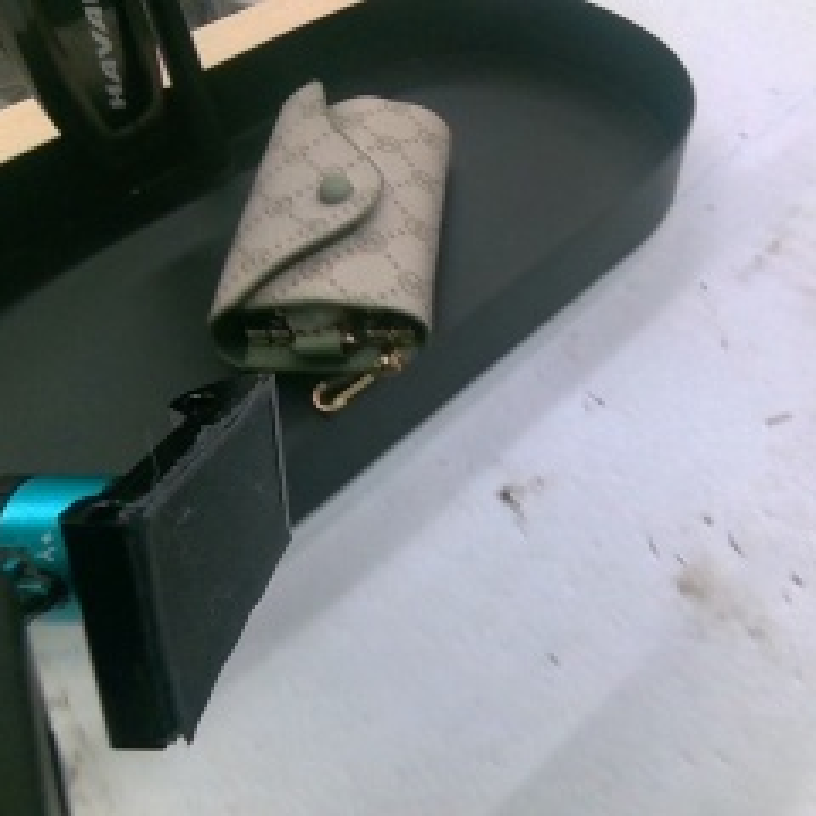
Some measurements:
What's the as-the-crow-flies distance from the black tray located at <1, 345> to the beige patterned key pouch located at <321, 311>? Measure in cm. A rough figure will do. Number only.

11

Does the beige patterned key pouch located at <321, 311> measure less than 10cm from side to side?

Yes

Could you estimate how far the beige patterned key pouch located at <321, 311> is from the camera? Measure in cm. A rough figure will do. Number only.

20

